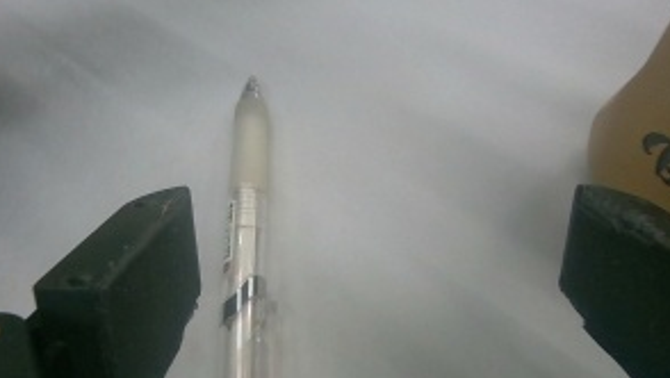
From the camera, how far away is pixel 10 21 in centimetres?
23.5

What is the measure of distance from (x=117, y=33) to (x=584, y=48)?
7.48 inches

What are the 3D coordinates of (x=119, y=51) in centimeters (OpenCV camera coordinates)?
(-9.0, -5.7, 21.2)

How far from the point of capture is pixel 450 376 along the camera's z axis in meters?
0.12

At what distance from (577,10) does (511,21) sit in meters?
0.03

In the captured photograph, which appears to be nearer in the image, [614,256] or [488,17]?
[614,256]

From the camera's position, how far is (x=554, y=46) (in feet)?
0.60

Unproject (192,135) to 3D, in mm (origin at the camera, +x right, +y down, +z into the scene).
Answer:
(-50, -19, 176)

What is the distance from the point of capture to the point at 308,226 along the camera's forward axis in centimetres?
14.7

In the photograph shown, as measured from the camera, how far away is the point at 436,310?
12.6 cm

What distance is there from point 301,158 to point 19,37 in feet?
0.51

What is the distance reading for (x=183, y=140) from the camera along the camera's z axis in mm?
175

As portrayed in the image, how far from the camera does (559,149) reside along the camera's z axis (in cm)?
15.3

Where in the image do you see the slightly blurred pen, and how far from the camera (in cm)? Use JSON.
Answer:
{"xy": [242, 276], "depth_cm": 12.9}

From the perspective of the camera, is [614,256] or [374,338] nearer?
[614,256]

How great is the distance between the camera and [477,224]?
14.0 centimetres

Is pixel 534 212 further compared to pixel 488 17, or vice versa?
pixel 488 17

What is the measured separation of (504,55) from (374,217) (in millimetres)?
85
